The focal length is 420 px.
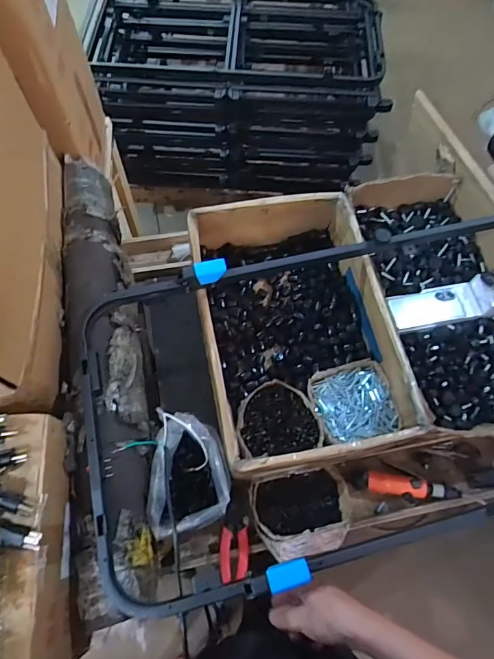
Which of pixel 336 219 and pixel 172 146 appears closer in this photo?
pixel 336 219

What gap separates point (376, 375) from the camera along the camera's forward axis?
0.851m

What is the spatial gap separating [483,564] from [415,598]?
26.3 centimetres

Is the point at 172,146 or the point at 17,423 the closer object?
the point at 17,423

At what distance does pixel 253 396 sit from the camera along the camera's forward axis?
81.6 centimetres

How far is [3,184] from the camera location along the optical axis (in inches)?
23.34

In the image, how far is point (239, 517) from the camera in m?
0.843

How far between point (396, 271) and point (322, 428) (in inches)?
17.54

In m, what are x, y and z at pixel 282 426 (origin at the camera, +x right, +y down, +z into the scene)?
(0.067, 0.184, 0.802)

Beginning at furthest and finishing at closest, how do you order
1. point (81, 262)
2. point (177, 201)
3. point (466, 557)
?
1. point (177, 201)
2. point (466, 557)
3. point (81, 262)

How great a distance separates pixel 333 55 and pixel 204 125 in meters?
0.794

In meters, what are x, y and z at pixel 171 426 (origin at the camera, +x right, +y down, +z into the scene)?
(-0.128, 0.163, 0.711)

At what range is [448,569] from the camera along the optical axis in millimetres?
1362

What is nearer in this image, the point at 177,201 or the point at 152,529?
the point at 152,529

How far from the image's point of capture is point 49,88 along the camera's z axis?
77.5 cm

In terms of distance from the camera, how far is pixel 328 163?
1753mm

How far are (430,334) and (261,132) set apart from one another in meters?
1.049

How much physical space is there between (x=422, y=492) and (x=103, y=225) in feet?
2.688

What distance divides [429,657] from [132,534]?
0.407 metres

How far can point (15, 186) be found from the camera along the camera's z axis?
632 mm

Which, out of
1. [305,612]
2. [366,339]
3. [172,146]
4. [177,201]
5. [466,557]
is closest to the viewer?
[305,612]

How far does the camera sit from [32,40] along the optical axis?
0.708m

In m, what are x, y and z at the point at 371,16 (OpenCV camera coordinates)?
(0.481, -1.212, 1.596)
